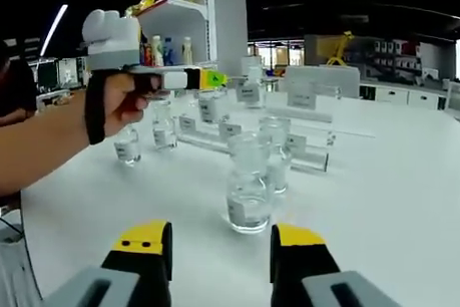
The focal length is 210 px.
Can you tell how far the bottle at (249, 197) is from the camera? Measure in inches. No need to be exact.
7 inches
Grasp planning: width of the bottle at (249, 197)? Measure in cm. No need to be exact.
4 centimeters
